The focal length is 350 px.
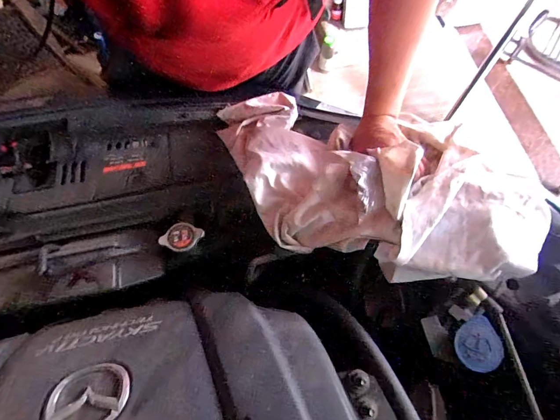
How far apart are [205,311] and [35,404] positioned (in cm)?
18.9

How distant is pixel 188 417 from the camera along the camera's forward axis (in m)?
0.358

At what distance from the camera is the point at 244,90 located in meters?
0.655

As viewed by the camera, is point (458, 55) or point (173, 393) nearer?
point (173, 393)

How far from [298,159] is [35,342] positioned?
1.328 ft

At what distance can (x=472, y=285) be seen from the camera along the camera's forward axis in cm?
45.3

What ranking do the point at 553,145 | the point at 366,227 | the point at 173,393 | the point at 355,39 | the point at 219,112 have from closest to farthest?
the point at 173,393 < the point at 366,227 < the point at 219,112 < the point at 553,145 < the point at 355,39

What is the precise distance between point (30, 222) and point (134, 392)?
1.075ft

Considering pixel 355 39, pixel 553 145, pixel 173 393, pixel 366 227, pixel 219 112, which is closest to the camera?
pixel 173 393

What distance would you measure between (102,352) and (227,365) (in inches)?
5.73

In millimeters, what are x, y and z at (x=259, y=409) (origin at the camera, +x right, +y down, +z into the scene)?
(-20, 202, 353)

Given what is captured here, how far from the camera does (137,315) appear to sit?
1.459 feet

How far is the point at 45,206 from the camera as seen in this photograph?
1.826 ft

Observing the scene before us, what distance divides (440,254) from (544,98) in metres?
1.472

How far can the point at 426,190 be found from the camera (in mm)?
449

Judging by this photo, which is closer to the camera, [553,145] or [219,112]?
[219,112]

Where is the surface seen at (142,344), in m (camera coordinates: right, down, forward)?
(-0.158, 0.155, 0.408)

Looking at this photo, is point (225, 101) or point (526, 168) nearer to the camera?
point (225, 101)

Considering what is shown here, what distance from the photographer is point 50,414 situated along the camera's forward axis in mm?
365

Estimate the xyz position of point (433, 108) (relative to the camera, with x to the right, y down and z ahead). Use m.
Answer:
(0.755, -0.500, 1.659)

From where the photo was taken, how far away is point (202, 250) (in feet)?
1.838

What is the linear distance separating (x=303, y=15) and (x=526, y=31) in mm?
1089
